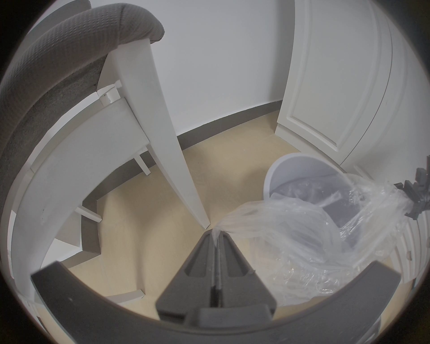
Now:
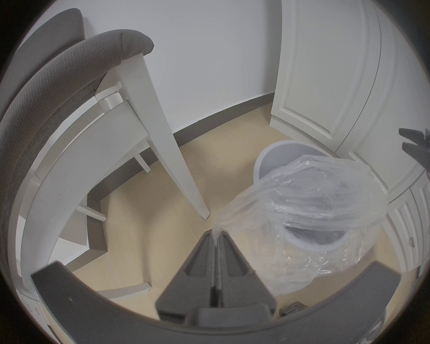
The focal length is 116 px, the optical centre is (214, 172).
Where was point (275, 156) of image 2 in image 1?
[284, 169]
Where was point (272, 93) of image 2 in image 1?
[279, 100]
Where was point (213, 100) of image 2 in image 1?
[219, 104]
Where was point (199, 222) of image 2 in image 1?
[198, 231]
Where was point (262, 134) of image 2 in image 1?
[267, 142]
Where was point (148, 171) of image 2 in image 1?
[147, 174]
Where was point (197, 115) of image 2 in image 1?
[202, 118]
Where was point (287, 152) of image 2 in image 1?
[296, 165]
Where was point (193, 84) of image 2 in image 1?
[200, 87]
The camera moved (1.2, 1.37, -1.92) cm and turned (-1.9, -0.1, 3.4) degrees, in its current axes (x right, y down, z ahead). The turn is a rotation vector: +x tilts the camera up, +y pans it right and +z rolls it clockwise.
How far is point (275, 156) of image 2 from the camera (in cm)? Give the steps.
Same point in image 1: (284, 169)
Lens distortion: too large to triangulate
Estimated depth ~ 25.3 cm
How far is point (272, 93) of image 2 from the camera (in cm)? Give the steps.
Same point in image 1: (279, 100)
Lens distortion: too large to triangulate
Estimated depth ~ 79.5 cm
